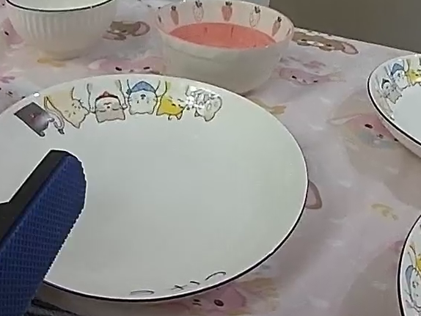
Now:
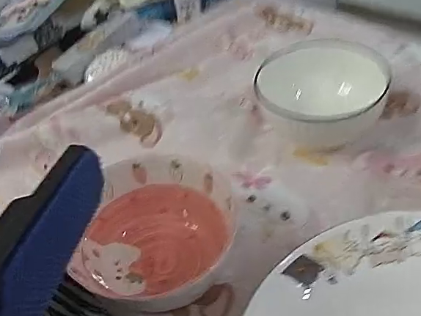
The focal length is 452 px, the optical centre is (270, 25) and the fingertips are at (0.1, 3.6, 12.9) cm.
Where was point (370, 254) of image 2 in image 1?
[96, 112]
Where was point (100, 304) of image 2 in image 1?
out of view
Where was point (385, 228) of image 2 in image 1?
[107, 88]
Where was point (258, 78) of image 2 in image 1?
out of view
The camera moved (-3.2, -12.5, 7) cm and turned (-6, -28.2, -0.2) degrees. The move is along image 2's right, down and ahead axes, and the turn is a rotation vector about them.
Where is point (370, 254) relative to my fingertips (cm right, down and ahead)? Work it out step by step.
Same point in image 1: (96, 112)
Lens distortion: too large to triangulate
Depth by eye ≈ 27.2 cm
Right of the camera ≈ 6.8 cm
Down from the camera ≈ 15.5 cm
From the fingertips = (right, down, depth) − fingertips = (6.8, 15.5, 27.2) − (0.1, 3.6, 12.9) = (6.7, 11.9, 14.3) cm
Would the fingertips close on that exact spot? no
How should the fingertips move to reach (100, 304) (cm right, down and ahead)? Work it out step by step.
Same point in image 1: out of view, so can't triangulate
Depth by eye ≈ 23.4 cm
Right of the camera ≈ -10.9 cm
Down from the camera ≈ 17.8 cm
From the fingertips = (right, down, depth) − fingertips = (-10.9, 17.8, 23.4) − (0.1, 3.6, 12.9) = (-11.0, 14.2, 10.5) cm
Would the fingertips close on that exact spot? no
